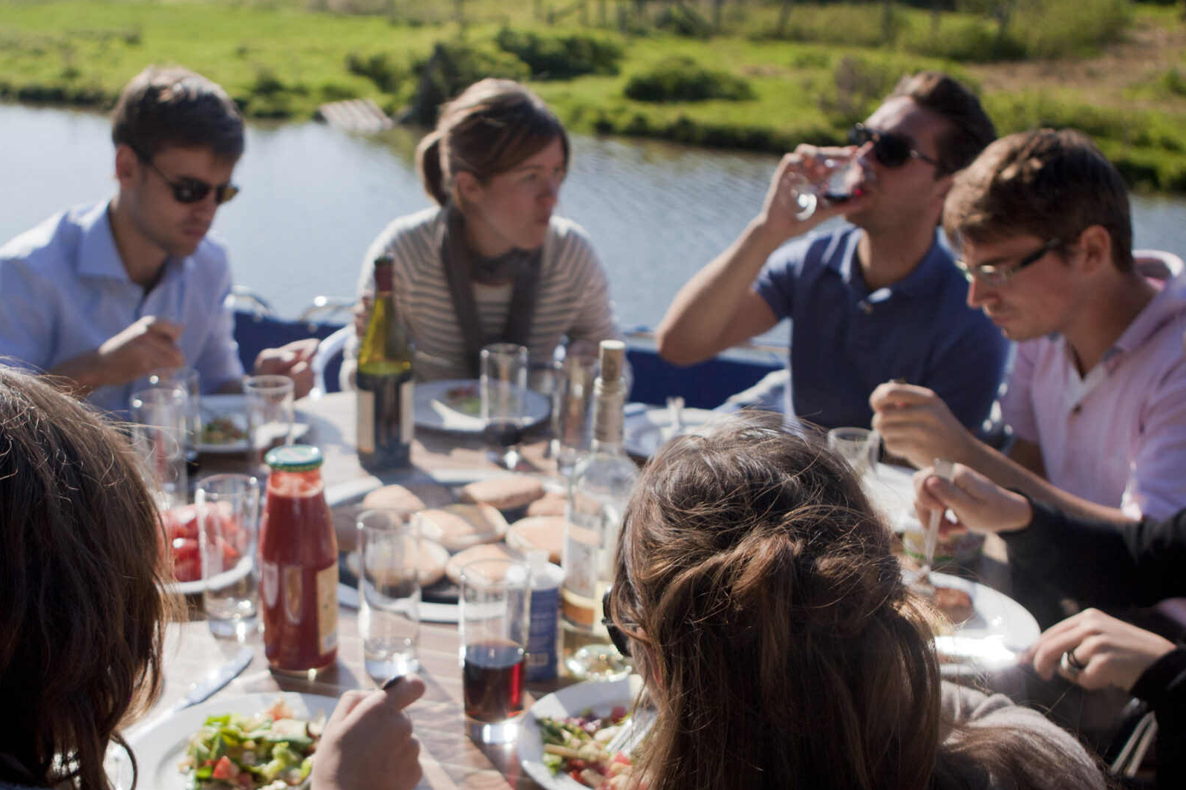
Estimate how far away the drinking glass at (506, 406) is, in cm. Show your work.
Opposite edges: (507, 342), (504, 468)
Physical span ≈ 32.3 cm
Span in pixels = √((507 − 504)² + (468 − 342)²) = 126 px
Focal length ≈ 1120 px
Depth = focal length × physical span ÷ span in pixels = 1120 × 32.3 ÷ 126 = 287.1 cm
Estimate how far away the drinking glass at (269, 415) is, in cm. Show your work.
Opposite edges: (254, 375), (262, 457)
Physical span ≈ 20.1 cm
Span in pixels = √((262 − 254)² + (457 − 375)²) = 82 px
Depth = focal length × physical span ÷ span in pixels = 1120 × 20.1 ÷ 82 = 274.5 cm
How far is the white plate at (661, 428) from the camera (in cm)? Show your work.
Opposite edges: (625, 409), (721, 417)
Physical span ≈ 24.9 cm
Span in pixels = √((721 − 625)² + (417 − 409)²) = 96 px
Depth = focal length × physical span ÷ span in pixels = 1120 × 24.9 ÷ 96 = 290.5 cm
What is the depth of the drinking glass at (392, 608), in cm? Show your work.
Opposite edges: (388, 511), (390, 680)
Physical span ≈ 28.4 cm
Span in pixels = √((390 − 388)² + (680 − 511)²) = 169 px
Depth = focal length × physical span ÷ span in pixels = 1120 × 28.4 ÷ 169 = 188.2 cm
